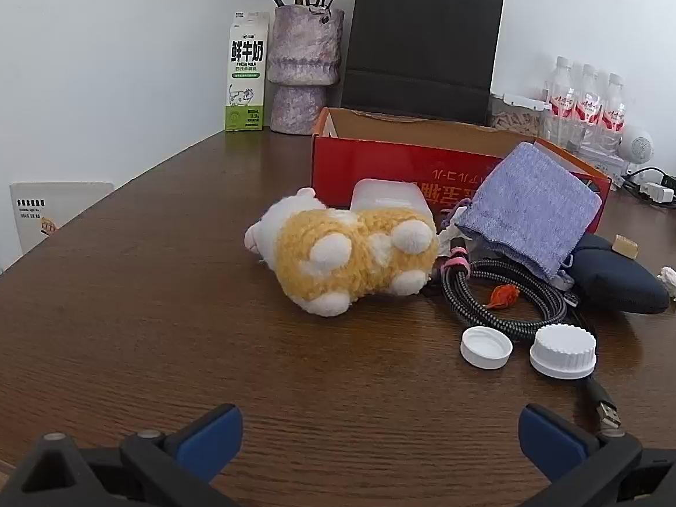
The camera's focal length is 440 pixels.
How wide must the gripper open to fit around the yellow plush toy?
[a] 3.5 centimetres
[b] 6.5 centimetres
b
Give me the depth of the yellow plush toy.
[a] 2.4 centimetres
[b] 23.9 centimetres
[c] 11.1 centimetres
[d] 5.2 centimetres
b
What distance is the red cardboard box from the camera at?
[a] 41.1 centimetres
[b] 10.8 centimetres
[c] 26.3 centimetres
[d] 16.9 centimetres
a
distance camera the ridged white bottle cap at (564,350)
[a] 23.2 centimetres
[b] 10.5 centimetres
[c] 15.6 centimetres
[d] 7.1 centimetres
a
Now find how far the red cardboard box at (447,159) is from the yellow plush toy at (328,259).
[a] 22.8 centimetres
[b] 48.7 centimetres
a
